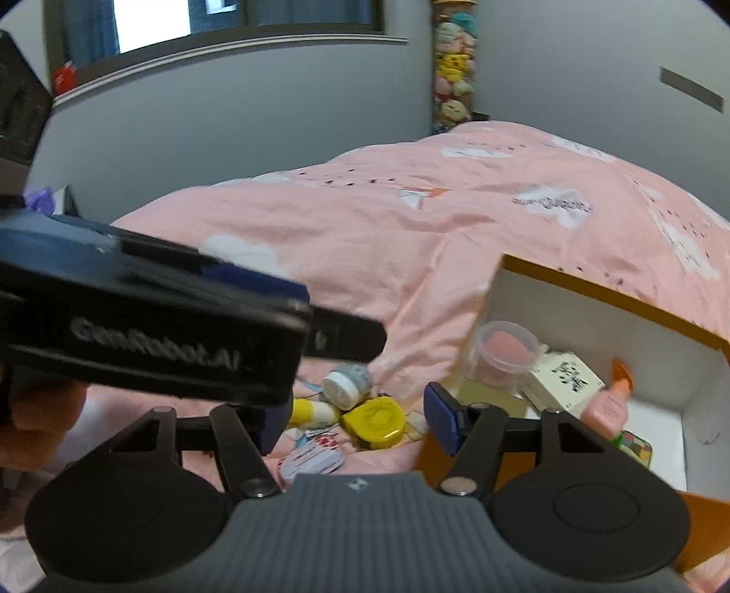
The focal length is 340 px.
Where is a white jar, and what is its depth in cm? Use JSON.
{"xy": [345, 386], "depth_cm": 31.0}
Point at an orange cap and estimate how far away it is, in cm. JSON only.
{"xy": [623, 376], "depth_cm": 28.7}
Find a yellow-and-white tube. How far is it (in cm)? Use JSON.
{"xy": [313, 413], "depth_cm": 31.6}
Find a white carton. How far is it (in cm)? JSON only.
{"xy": [566, 379], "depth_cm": 28.5}
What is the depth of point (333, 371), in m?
0.324
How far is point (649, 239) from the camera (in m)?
0.456
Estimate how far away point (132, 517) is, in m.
0.042
